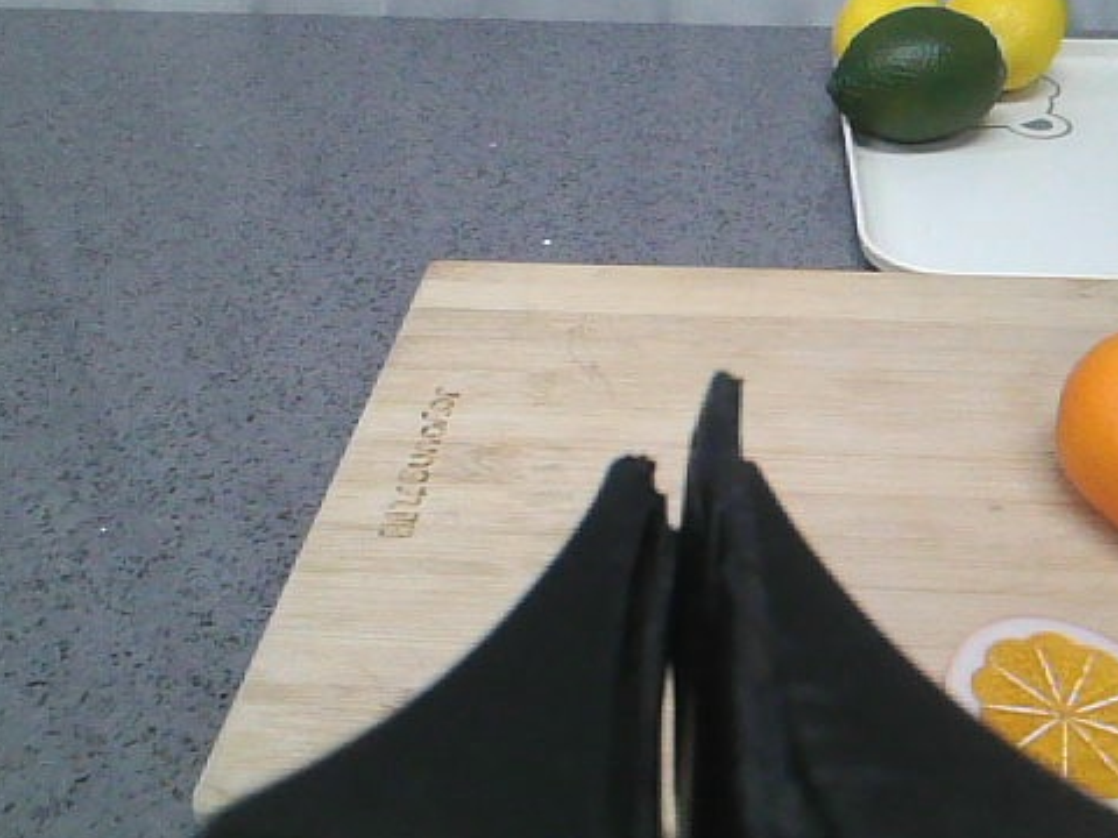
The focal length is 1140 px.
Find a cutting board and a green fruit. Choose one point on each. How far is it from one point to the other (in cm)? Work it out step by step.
Cutting board: pixel (897, 389), depth ≈ 39.7 cm
Green fruit: pixel (918, 75), depth ≈ 55.2 cm
Offset across the image ≈ 14.2 cm
Depth offset = 55.2 - 39.7 = 15.5 cm
Total distance = √(offset across the image² + depth offset²) = √(14.2² + 15.5²) = 21.0 cm
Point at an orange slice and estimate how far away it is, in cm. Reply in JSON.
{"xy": [1063, 692], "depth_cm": 28.9}
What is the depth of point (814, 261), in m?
0.500
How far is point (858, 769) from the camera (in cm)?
6.6
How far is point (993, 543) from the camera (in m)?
0.339
